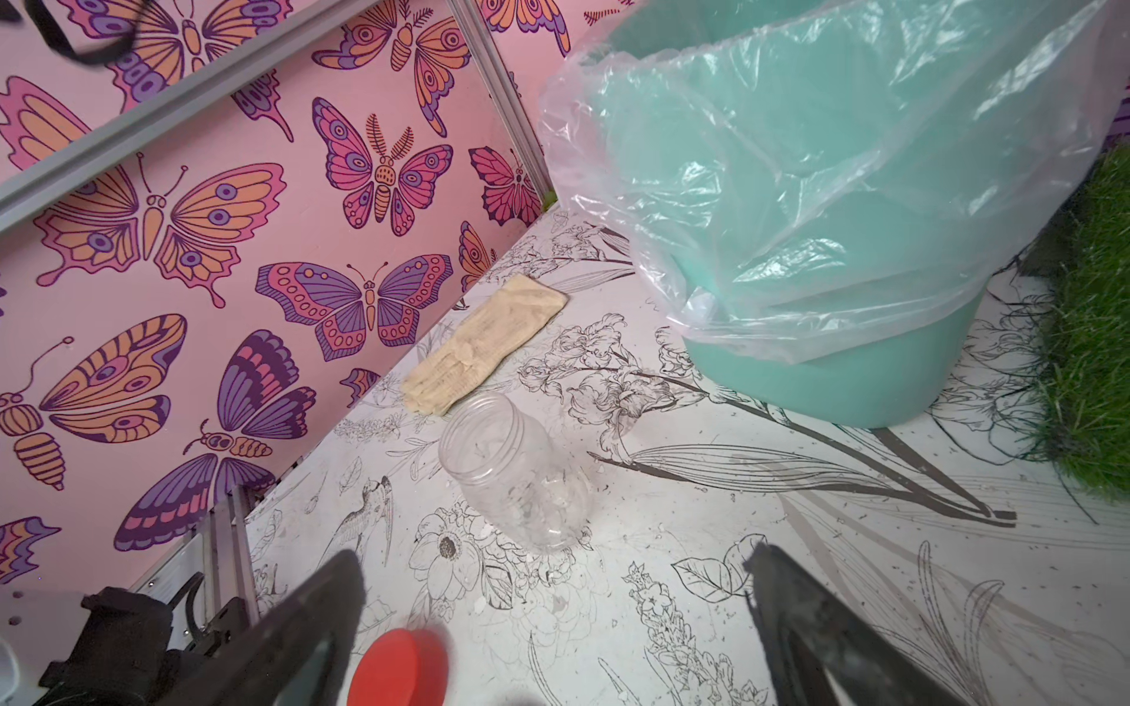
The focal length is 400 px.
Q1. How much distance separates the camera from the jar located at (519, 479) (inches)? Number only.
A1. 10.6

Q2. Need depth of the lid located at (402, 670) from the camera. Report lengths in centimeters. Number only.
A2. 29.2

